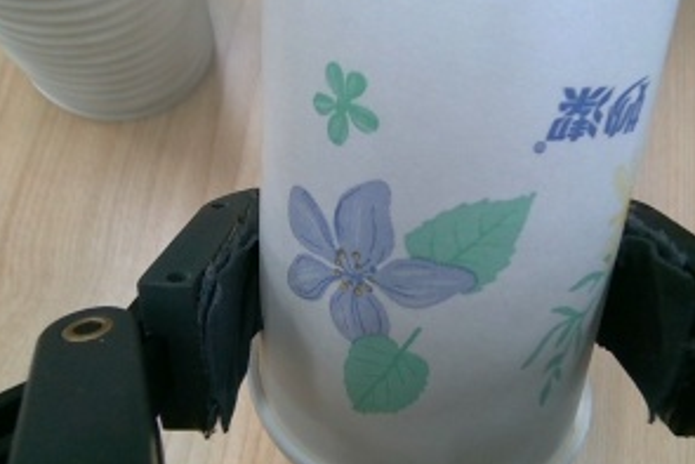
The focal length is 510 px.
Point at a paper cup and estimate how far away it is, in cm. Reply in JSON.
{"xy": [465, 52], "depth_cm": 5.5}
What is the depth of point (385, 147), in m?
0.061
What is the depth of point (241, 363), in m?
0.086
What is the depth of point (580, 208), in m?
0.066
